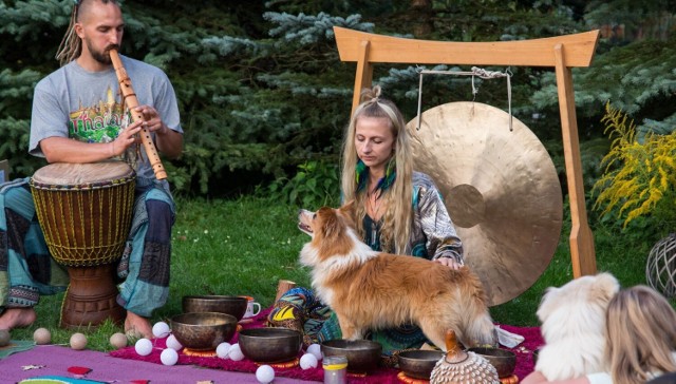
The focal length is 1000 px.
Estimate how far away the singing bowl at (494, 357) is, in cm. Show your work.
Edges: (475, 347), (509, 377)
True size ≈ 18.7 cm
Size in the image = sqrt((509 - 475)^2 + (377 - 347)^2) = 45 px
Distance from the camera = focal length * true size / size in the image = 1000 * 18.7 / 45 = 415.6 cm
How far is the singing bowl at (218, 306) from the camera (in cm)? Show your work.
Edges: (181, 301), (246, 309)
True size ≈ 33.7 cm
Size in the image = sqrt((246 - 181)^2 + (309 - 301)^2) = 65 px
Distance from the camera = focal length * true size / size in the image = 1000 * 33.7 / 65 = 518.5 cm
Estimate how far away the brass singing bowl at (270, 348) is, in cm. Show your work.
Edges: (237, 342), (302, 342)
True size ≈ 28.7 cm
Size in the image = 302 - 237 = 65 px
Distance from the camera = focal length * true size / size in the image = 1000 * 28.7 / 65 = 441.5 cm
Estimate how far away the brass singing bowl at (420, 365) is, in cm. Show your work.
Edges: (398, 353), (443, 355)
True size ≈ 18.9 cm
Size in the image = sqrt((443 - 398)^2 + (355 - 353)^2) = 45 px
Distance from the camera = focal length * true size / size in the image = 1000 * 18.9 / 45 = 420.0 cm
